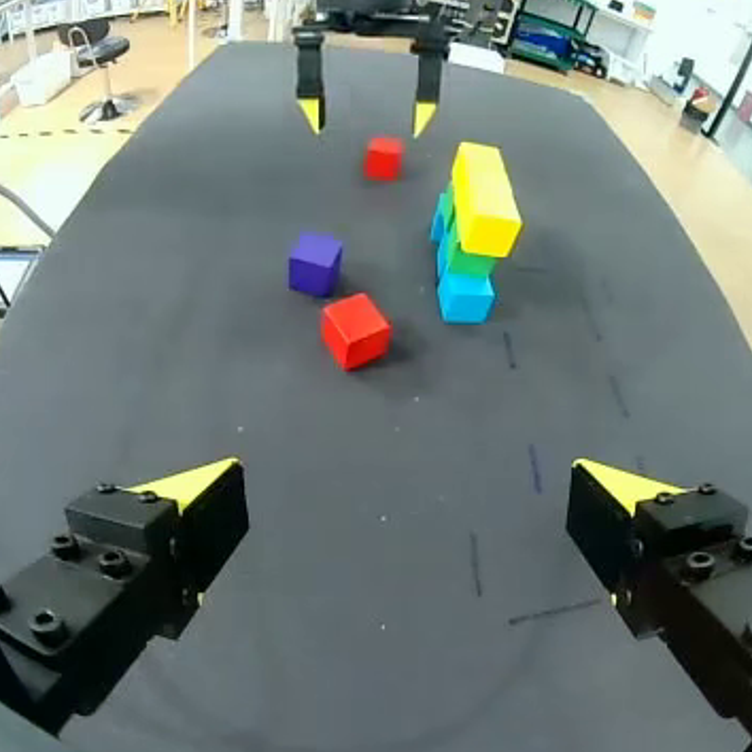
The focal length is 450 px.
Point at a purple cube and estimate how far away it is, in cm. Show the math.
Pixel: (313, 266)
Opposite edges: (311, 293), (318, 234)
Apparent size = √((318 − 311)² + (293 − 234)²) = 59 px
True size ≈ 4.1 cm
Distance = focal length × true size ÷ apparent size = 450 × 4.1 ÷ 59 = 31.3 cm
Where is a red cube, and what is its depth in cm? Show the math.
Pixel: (355, 330)
Opposite edges: (340, 299), (370, 360)
Apparent size = √((370 − 340)² + (360 − 299)²) = 68 px
True size ≈ 4.2 cm
Distance = focal length × true size ÷ apparent size = 450 × 4.2 ÷ 68 = 27.8 cm
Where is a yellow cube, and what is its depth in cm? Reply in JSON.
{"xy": [483, 196], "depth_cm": 27.4}
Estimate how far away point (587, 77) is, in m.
3.75
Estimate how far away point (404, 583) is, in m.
0.20
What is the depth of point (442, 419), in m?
0.27
